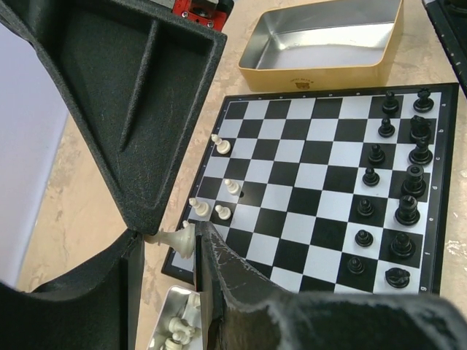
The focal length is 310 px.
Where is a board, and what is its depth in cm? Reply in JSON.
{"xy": [301, 135], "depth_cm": 39.0}
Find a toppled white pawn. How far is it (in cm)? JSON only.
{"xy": [222, 144], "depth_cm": 43.7}
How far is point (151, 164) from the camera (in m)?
0.121
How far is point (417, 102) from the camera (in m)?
0.329
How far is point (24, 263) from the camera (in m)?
0.590
